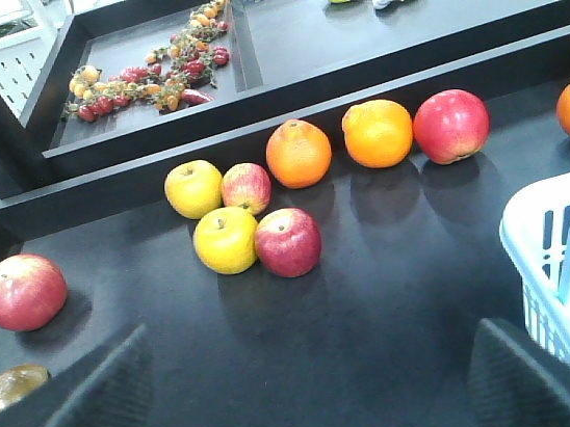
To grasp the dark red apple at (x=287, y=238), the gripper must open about 76 millimeters.
